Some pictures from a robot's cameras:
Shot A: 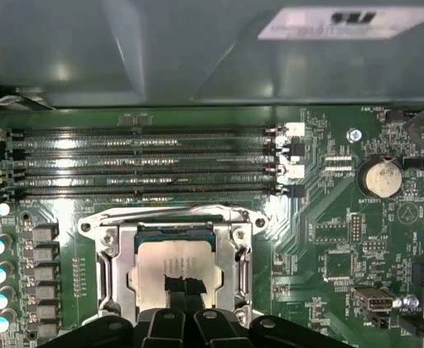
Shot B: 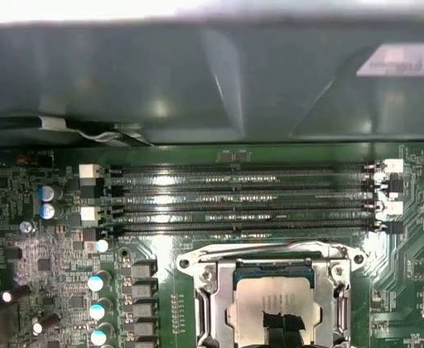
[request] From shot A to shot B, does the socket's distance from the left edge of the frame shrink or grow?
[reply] grow
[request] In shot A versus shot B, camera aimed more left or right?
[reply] right
